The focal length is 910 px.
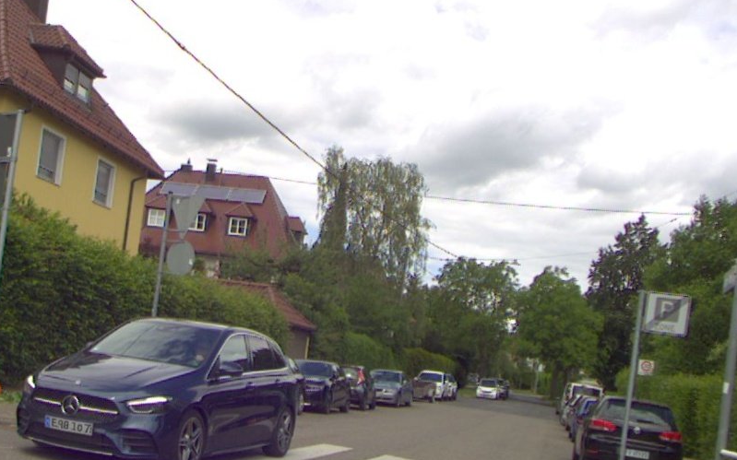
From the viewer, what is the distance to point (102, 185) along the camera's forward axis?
1192 inches

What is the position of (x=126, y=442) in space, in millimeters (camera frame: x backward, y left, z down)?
(-8130, 2250, 1899)

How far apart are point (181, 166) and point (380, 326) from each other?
58.2ft

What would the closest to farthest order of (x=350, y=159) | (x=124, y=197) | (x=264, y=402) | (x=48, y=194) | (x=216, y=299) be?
1. (x=264, y=402)
2. (x=216, y=299)
3. (x=48, y=194)
4. (x=124, y=197)
5. (x=350, y=159)

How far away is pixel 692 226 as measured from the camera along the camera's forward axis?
42599 millimetres

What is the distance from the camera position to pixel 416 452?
50.2 feet

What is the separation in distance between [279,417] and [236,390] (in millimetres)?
1524

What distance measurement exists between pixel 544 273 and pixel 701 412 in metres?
57.4

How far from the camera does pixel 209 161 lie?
58057 mm

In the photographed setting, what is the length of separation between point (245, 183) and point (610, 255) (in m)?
37.7

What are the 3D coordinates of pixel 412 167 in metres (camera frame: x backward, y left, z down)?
(-63.94, -2.77, -4.03)

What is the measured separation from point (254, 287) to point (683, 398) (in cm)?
1465

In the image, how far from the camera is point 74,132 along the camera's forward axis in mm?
27556

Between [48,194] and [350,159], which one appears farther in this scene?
[350,159]

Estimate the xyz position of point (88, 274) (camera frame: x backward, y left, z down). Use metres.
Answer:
(-16.40, 5.22, 0.77)

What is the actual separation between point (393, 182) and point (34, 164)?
126 ft

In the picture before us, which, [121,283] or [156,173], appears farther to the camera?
[156,173]

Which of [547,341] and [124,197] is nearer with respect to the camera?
[124,197]

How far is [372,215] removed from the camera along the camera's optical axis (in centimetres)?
6284

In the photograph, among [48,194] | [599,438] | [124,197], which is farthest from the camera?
[124,197]

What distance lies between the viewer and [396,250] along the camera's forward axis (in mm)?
60206

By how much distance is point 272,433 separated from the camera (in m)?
10.9

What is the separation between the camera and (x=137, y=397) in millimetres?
8218
